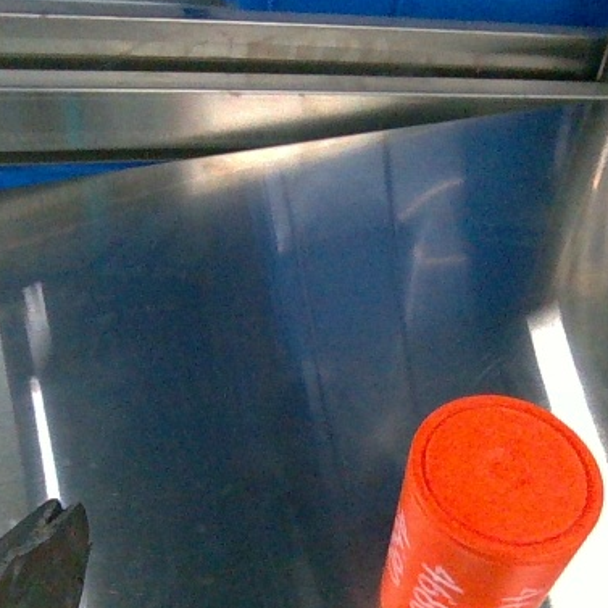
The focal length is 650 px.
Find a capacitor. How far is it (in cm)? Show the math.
Location: (491, 533)
Edge pixels: (403, 482), (553, 582)
Span in pixels = √((553 − 403)² + (582 − 482)²) = 180 px
True span ≈ 4.2 cm
Distance = focal length × true span / span in pixels = 650 × 4.2 / 180 = 15.2 cm
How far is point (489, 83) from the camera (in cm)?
51.2
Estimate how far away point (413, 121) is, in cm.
49.2
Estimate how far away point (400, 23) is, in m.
0.473
